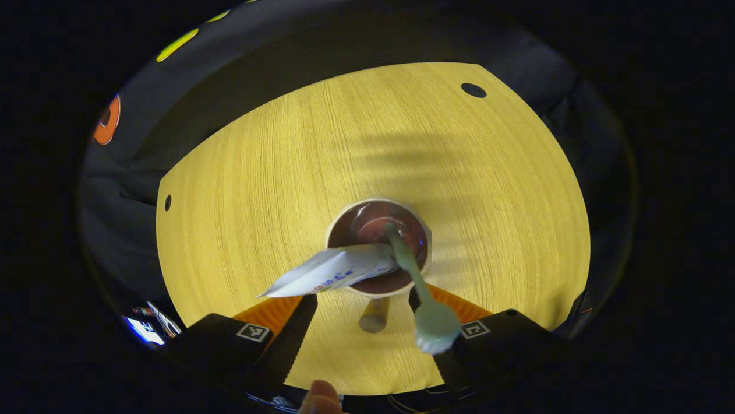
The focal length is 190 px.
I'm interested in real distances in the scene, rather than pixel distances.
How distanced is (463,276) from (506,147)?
0.270 metres

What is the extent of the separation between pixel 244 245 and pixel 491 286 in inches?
16.82

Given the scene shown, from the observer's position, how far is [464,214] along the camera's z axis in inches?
9.76

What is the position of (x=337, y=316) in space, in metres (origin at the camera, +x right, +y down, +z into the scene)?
(-0.045, 0.191, 0.237)

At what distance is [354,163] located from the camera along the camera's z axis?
28.2cm

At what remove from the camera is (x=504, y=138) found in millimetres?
261

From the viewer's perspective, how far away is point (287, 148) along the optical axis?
297 millimetres

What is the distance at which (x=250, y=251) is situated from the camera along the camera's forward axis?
0.277 m

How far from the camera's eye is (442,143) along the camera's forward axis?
0.272 metres

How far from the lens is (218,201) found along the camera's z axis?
0.988ft

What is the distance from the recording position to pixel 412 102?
0.288 meters

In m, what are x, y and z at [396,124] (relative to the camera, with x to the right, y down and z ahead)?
(0.049, -0.158, 0.285)

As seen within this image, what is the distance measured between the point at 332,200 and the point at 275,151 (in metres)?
0.156

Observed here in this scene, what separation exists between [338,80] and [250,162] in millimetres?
262

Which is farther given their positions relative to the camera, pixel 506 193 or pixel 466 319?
pixel 506 193

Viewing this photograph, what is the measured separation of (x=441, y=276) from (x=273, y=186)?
314 mm

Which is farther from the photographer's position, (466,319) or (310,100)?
(310,100)

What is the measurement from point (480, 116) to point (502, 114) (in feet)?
0.242

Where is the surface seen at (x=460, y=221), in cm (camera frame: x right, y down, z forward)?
(13.6, 2.3, 24.7)

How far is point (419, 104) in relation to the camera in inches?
11.27

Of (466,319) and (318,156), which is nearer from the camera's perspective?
(466,319)
